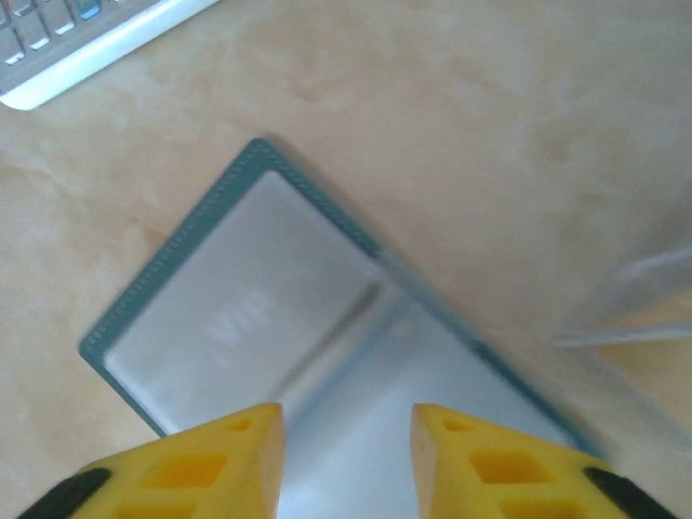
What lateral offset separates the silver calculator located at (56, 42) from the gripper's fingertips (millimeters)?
Left 99 millimetres.
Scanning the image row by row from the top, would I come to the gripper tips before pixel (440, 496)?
Yes.
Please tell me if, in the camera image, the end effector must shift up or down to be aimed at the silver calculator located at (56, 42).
Up.
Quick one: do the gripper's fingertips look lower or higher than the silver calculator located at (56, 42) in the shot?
Lower.
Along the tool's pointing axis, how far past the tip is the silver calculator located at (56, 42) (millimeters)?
94 millimetres.
